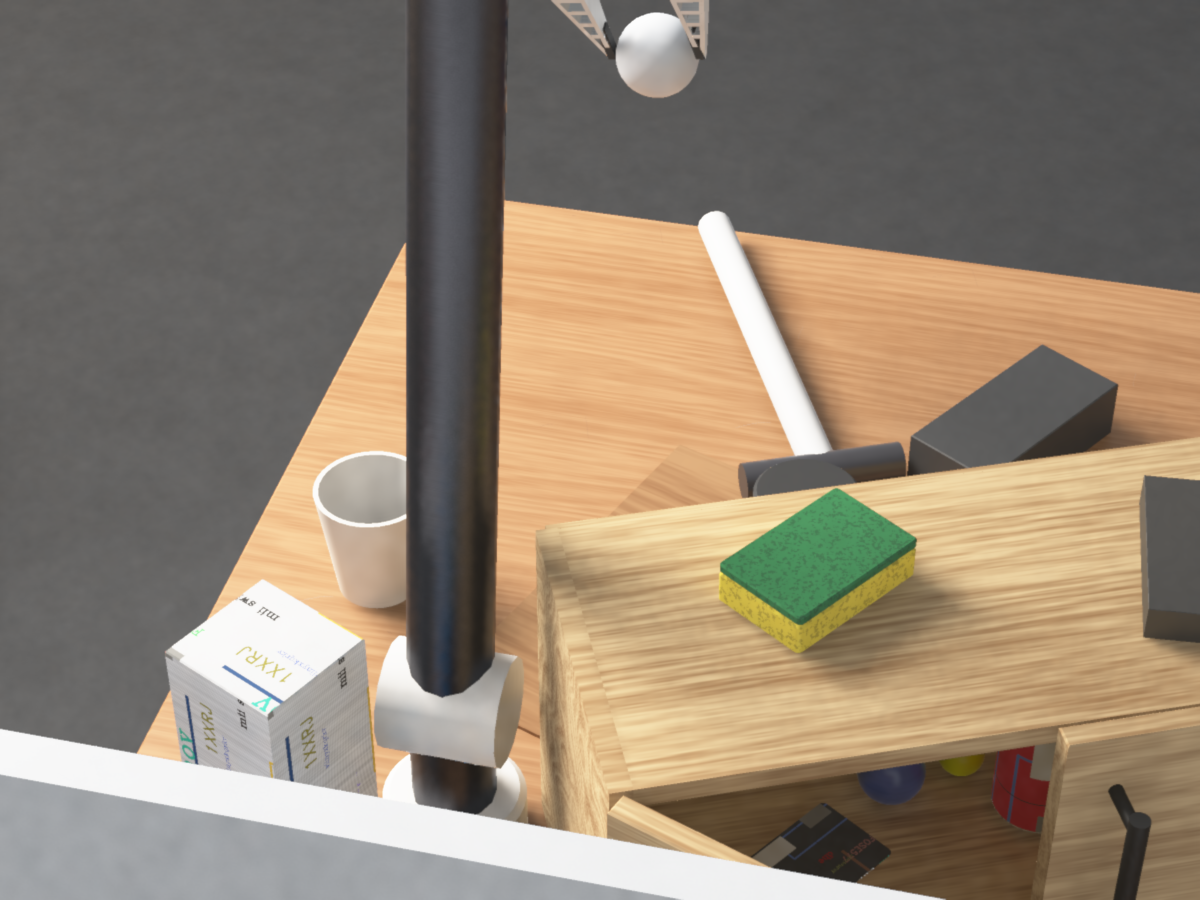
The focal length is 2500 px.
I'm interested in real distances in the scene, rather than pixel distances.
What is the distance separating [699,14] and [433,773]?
0.548m

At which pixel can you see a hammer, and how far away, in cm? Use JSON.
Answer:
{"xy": [784, 372], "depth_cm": 175.1}

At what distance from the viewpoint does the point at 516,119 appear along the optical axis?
342.1 cm

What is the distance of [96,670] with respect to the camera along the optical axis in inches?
102.13

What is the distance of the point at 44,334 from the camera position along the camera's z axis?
9.984ft

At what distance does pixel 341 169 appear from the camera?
3.325 metres

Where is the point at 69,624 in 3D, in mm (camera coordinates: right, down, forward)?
(-561, 184, 2648)

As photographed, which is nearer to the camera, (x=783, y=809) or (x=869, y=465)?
(x=783, y=809)

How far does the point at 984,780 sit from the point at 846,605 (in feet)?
0.819

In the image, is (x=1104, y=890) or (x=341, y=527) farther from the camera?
(x=341, y=527)

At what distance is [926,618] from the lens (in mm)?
1284

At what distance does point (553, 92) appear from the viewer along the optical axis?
3475 mm

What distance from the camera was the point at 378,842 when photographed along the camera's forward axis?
842 millimetres

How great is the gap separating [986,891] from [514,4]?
2457 millimetres

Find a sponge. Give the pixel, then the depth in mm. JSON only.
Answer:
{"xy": [817, 569], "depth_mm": 1274}

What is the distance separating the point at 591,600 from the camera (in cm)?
129.5

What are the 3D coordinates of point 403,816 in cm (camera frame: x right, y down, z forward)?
(-6.7, 12.5, 85.2)

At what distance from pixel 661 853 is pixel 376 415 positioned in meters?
0.951
